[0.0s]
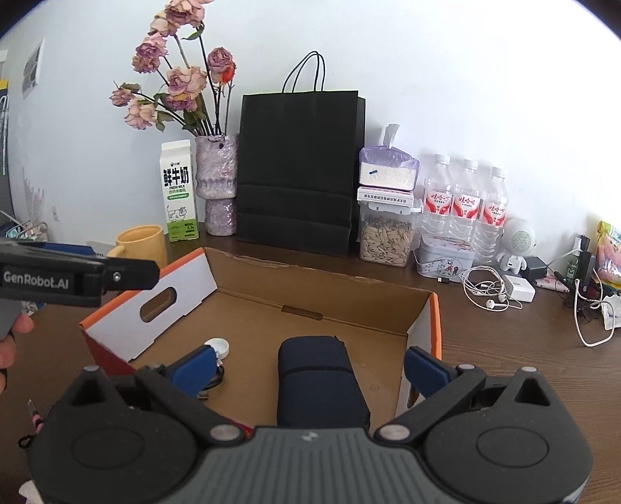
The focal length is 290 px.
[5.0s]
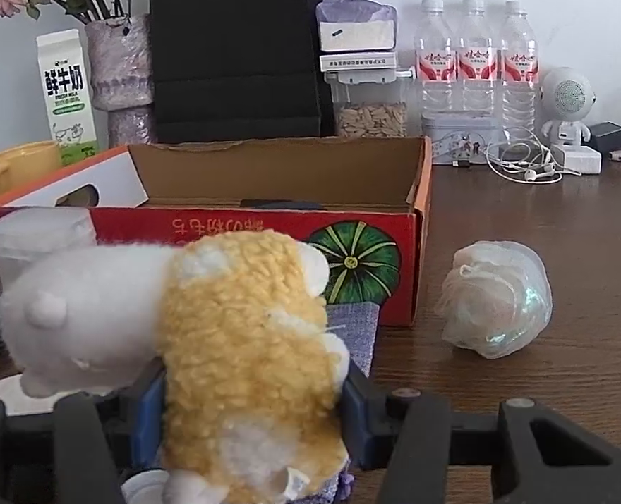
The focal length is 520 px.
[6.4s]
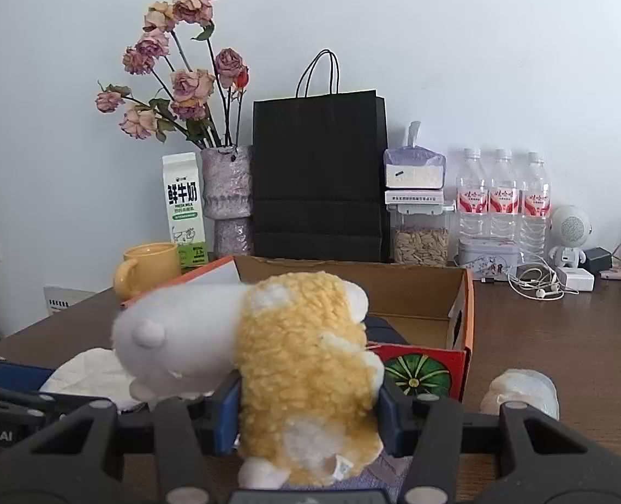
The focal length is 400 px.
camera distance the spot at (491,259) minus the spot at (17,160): -55.0 centimeters
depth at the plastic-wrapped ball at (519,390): 23.5 centimeters
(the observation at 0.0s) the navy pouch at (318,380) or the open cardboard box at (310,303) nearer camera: The navy pouch
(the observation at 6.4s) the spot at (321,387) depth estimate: 10.9 centimeters
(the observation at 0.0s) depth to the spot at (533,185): 47.2 centimeters
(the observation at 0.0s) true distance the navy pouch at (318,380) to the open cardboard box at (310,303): 15.4 centimeters
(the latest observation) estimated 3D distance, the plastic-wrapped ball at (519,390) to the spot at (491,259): 44.7 centimeters
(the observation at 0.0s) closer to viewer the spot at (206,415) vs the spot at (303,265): The spot at (206,415)
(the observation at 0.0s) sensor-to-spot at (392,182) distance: 46.7 centimeters
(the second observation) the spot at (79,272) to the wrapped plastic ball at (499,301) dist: 19.0 centimeters
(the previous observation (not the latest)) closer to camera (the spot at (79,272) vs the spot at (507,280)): The spot at (79,272)
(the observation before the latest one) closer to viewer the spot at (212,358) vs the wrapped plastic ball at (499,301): The spot at (212,358)
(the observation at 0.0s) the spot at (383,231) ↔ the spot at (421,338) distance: 28.2 centimeters
